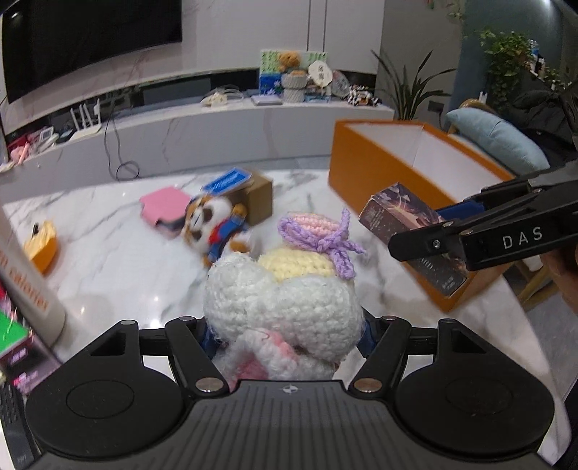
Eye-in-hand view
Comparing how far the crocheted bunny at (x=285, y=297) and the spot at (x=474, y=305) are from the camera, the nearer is the crocheted bunny at (x=285, y=297).
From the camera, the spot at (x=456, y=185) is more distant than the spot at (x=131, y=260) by 12 cm.
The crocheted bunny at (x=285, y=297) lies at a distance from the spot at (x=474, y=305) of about 29 cm.
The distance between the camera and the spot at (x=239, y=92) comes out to 139 cm.
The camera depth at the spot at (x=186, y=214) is 32 cm.
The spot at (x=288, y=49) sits 126 cm from the camera.
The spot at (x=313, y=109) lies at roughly 130 cm from the camera.
